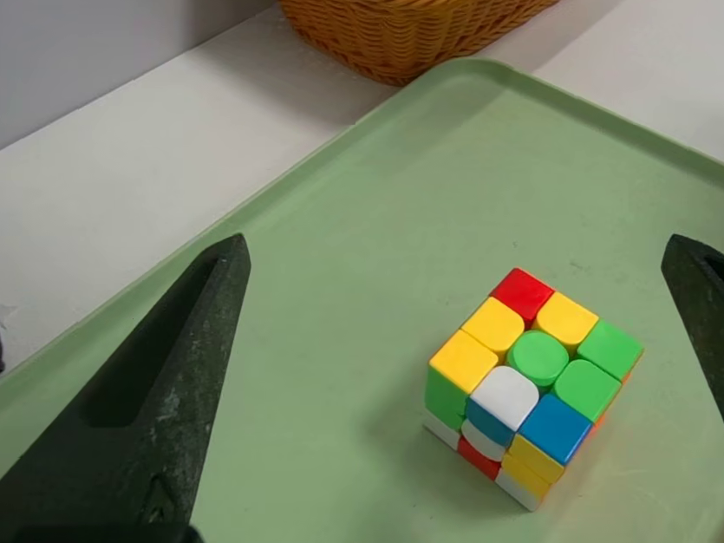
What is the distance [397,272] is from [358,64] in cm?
17.5

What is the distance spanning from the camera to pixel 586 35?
1.305ft

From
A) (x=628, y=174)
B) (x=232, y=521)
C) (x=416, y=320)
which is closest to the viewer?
(x=232, y=521)

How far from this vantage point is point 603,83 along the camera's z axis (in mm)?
365

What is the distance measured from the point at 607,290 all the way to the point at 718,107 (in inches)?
7.04

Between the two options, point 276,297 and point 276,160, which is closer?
point 276,297

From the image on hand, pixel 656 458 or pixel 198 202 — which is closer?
pixel 656 458

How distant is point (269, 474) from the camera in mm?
225

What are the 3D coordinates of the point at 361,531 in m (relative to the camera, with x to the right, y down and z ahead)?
(0.000, 0.097, 0.210)

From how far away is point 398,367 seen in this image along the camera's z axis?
25.0 centimetres

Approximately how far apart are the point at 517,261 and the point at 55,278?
0.771 ft

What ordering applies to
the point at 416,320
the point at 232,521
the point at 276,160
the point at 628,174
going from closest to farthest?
1. the point at 232,521
2. the point at 416,320
3. the point at 628,174
4. the point at 276,160

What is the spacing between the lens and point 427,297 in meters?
0.271

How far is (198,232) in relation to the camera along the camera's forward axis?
12.18 inches

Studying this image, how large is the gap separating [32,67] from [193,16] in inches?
4.49

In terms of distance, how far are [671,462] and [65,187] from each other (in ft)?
1.122

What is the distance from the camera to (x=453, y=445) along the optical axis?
0.728 ft

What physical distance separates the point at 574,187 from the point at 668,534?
18.1cm

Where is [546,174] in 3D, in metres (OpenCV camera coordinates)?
(0.107, -0.056, 0.314)

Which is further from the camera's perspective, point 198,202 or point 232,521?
point 198,202

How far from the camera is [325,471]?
225 millimetres

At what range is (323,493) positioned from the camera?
22.0 cm

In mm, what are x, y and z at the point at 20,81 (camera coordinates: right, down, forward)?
(-203, -113, 347)
